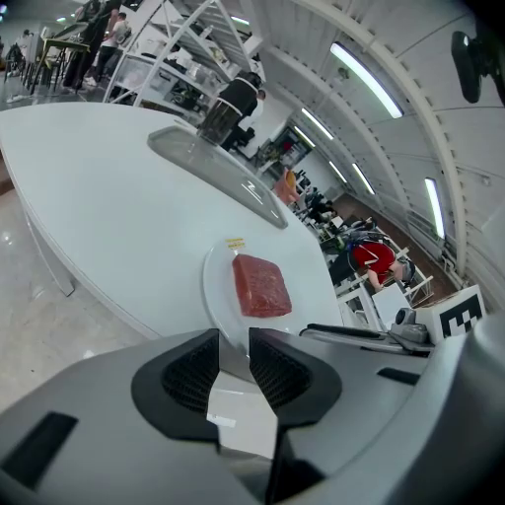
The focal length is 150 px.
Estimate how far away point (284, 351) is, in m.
0.069
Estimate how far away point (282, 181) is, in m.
3.311
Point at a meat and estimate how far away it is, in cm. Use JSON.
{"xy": [260, 287], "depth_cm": 13.8}
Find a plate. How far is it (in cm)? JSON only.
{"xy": [216, 285], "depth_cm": 13.3}
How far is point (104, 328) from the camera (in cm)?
6.8
